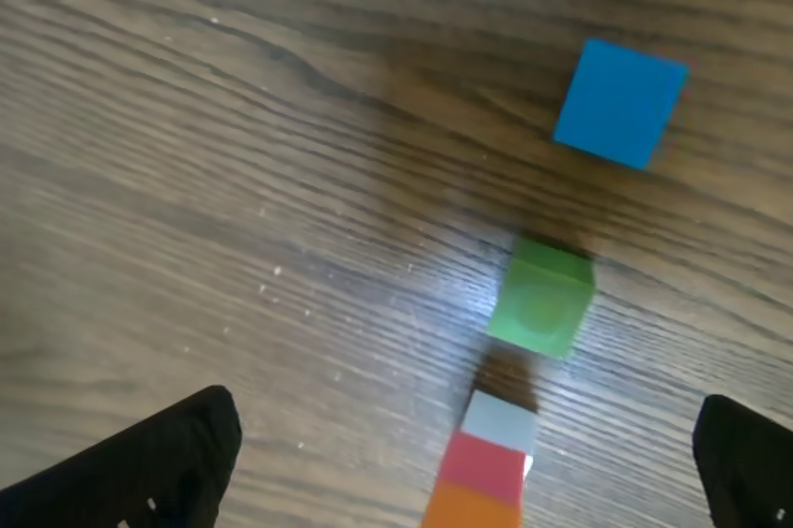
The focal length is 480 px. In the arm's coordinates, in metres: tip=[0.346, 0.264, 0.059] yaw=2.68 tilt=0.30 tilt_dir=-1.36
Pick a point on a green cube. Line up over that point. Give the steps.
Green cube: pixel (548, 288)
Spot straight below the gripper: (496, 330)
Offset right in the image: about 0.014 m
Offset up in the image: about 0.014 m
Image right, in the arm's axes = (cos(yaw), sin(yaw)) = (cos(2.68), sin(2.68)) = (-0.895, 0.445)
Image up, in the arm's axes = (-sin(yaw), cos(yaw)) = (-0.445, -0.895)
Move = offset right * image right + offset up * image up = 0.014 * (-0.895, 0.445) + 0.014 * (-0.445, -0.895) = (-0.019, -0.006) m
New position = tip + move = (0.346, 0.264) + (-0.019, -0.006) = (0.327, 0.258) m
Distance to move = sqrt((-0.019)^2 + (-0.006)^2) = 0.01992 m
Lined up to begin with (within 0.02 m)? 0.01992 < 0.02, so yes
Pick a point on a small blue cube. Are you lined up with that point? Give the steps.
Small blue cube: pixel (627, 82)
Spot straight below the gripper: (496, 330)
Offset right in the image: about 0.030 m
Offset up in the image: about 0.070 m
Image right, in the arm's axes = (cos(yaw), sin(yaw)) = (cos(2.68), sin(2.68)) = (-0.895, 0.445)
Image up, in the arm's axes = (-sin(yaw), cos(yaw)) = (-0.445, -0.895)
Move = offset right * image right + offset up * image up = 0.030 * (-0.895, 0.445) + 0.070 * (-0.445, -0.895) = (-0.058, -0.049) m
New position = tip + move = (0.346, 0.264) + (-0.058, -0.049) = (0.288, 0.215) m
Distance to move = sqrt((-0.058)^2 + (-0.049)^2) = 0.076 m
Lined up (within 0.02 m)? 0.076 >= 0.02, so no
